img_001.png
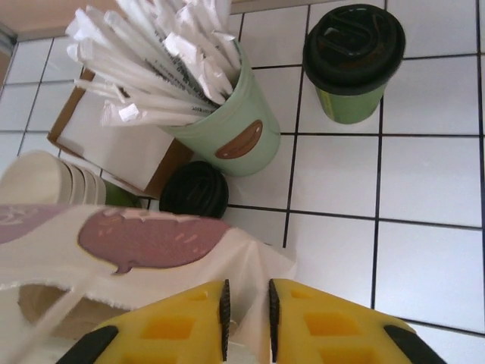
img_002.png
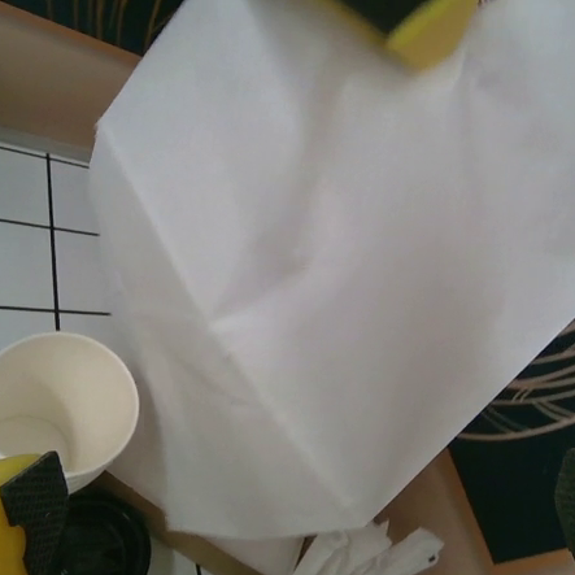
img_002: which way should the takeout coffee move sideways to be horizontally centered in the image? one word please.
right

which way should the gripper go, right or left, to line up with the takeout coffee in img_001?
right

